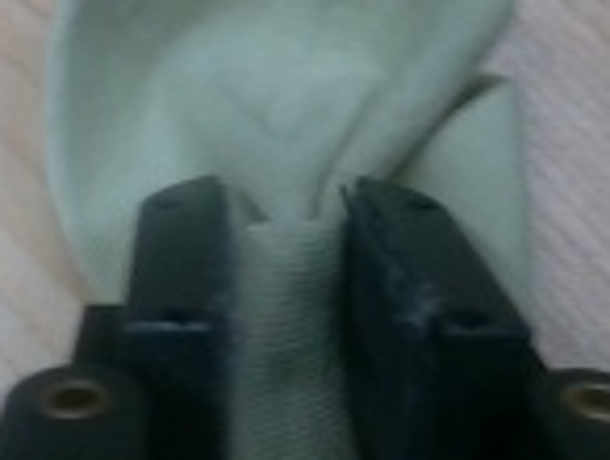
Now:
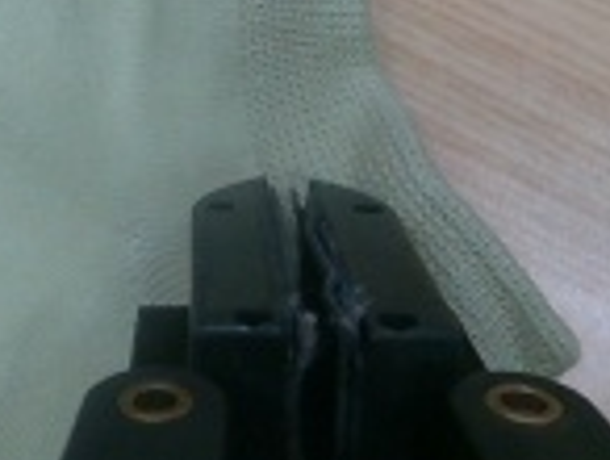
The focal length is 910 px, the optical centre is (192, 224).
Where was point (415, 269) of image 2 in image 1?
on the gripper
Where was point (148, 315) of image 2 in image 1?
on the gripper
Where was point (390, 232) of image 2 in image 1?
on the gripper
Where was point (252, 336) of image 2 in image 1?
on the gripper
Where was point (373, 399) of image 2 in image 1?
on the gripper
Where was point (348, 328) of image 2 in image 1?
on the gripper
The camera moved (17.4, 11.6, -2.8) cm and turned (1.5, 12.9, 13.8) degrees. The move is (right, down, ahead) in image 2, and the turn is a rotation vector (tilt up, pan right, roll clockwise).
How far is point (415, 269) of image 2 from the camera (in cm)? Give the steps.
Match in image 1: it moves with the camera, so can't triangulate
Estimated depth ~ 8.4 cm
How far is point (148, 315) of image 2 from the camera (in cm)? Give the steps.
Match in image 1: it moves with the camera, so can't triangulate
Estimated depth ~ 8.8 cm
